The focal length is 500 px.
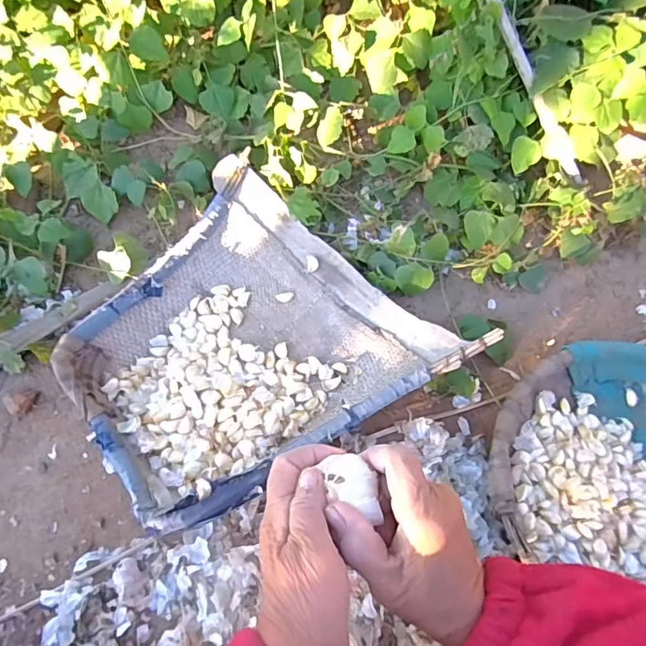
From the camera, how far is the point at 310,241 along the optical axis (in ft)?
3.146

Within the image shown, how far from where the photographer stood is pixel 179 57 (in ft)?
3.668

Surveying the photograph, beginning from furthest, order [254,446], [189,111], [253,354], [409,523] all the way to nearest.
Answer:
1. [189,111]
2. [253,354]
3. [254,446]
4. [409,523]

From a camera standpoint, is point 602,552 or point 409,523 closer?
point 409,523

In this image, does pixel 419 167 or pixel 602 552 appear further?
pixel 419 167

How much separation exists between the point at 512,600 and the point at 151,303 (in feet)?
2.512

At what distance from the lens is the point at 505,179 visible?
988 millimetres

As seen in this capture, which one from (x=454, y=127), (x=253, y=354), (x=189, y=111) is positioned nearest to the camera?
(x=253, y=354)

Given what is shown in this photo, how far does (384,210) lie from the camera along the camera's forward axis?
0.959m

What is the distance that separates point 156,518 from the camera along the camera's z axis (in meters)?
0.655

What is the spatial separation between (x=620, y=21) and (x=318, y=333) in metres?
0.784

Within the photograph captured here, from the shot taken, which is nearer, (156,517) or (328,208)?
(156,517)

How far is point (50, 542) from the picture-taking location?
2.471 ft

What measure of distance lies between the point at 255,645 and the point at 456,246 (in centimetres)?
82.5

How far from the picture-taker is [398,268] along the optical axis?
0.916m

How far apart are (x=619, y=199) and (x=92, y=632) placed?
1.086 m

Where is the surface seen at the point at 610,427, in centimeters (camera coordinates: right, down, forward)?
(46.2, 16.8, 80.1)

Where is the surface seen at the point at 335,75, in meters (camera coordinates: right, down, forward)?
(0.028, -0.542, 1.090)

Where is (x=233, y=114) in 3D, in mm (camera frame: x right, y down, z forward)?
(-192, -449, 1074)

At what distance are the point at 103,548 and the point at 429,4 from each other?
1180mm

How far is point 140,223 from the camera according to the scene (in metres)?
1.037

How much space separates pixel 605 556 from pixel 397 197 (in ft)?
2.306

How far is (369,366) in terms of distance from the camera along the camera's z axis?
0.849 meters
